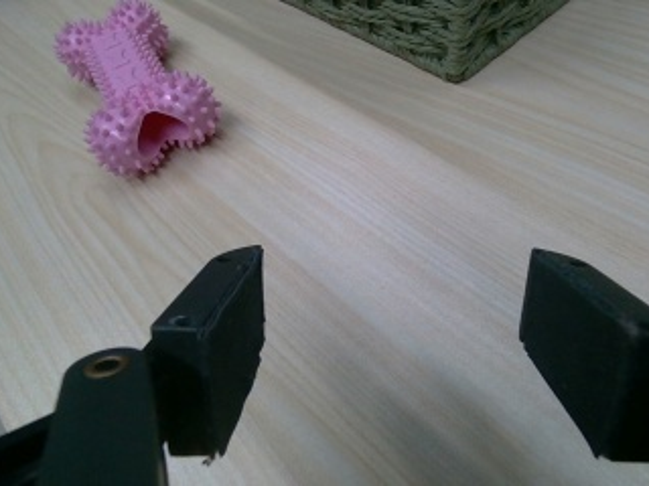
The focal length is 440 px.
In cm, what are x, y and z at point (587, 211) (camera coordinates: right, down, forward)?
(9.6, -1.1, 15.4)

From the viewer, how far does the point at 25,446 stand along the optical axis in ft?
0.195

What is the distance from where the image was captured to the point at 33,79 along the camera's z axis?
0.896 ft

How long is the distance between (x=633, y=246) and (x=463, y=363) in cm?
7.3

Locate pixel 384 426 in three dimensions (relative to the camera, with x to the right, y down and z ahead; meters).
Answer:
(0.018, 0.054, 0.128)

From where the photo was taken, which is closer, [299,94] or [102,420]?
[102,420]

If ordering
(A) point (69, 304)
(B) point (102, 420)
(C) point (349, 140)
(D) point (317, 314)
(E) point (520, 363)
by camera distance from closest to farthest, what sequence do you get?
1. (B) point (102, 420)
2. (E) point (520, 363)
3. (D) point (317, 314)
4. (A) point (69, 304)
5. (C) point (349, 140)

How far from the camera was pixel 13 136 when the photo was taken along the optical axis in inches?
9.60

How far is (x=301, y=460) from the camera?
0.417 feet

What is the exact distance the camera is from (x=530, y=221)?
0.513 feet

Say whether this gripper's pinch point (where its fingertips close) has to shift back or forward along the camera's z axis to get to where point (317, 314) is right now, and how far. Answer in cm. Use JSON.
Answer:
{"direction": "forward", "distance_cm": 4.0}

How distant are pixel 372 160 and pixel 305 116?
0.045 metres

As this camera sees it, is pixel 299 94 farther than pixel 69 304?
Yes

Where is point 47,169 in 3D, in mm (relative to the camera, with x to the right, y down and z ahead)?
(-135, -36, 223)

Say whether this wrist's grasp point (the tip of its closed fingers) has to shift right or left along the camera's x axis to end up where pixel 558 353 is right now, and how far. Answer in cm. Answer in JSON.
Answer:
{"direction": "right", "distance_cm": 3.0}

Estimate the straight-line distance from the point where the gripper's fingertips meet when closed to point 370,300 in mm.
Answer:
42

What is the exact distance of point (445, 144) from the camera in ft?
0.605

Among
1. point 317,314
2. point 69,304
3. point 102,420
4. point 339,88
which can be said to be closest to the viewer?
point 102,420

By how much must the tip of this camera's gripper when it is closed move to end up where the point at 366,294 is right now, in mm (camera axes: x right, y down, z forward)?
(-1, 11, 41)

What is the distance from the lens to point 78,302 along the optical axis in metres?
0.174

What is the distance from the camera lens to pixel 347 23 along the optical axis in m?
0.237

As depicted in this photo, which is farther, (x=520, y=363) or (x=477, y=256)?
(x=477, y=256)

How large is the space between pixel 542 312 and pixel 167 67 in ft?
0.798

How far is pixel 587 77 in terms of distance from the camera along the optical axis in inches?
7.53

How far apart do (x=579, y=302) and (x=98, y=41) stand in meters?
0.250

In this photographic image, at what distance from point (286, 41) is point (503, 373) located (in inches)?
8.19

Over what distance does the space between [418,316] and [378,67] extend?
136 mm
